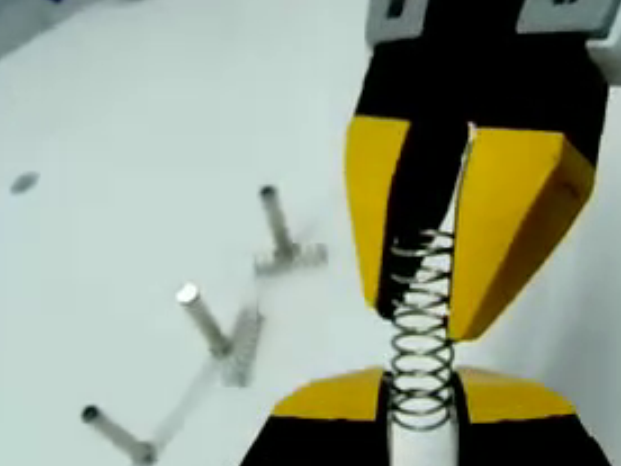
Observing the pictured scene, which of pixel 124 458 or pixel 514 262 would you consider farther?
pixel 124 458

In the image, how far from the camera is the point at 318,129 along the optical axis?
1.468ft

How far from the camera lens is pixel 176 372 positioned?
28.7cm

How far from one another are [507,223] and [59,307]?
351mm

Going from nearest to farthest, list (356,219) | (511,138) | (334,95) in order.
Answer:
(511,138)
(356,219)
(334,95)

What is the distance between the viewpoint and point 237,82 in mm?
549

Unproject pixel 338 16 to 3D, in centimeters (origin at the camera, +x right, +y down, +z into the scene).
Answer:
(3.4, -31.8, 65.6)

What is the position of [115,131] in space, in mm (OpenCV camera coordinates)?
(-228, -106, 513)

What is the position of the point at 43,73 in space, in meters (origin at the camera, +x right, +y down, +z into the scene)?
(-0.485, -0.249, 0.718)

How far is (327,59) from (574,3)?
504 mm

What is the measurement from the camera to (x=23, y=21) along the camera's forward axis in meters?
0.886

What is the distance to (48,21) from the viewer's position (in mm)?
938

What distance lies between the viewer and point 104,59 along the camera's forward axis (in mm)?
695

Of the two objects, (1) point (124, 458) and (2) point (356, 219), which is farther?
(1) point (124, 458)

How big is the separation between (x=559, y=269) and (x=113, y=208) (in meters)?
0.368

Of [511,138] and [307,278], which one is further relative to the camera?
[307,278]

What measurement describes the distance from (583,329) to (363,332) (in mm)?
134

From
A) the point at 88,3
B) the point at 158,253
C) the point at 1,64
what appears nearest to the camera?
the point at 158,253

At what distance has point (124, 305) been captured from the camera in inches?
13.05

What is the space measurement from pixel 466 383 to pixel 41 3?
1.188 metres

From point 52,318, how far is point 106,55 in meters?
0.538

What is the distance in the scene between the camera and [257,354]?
0.946 feet

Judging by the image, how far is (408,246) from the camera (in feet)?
0.370
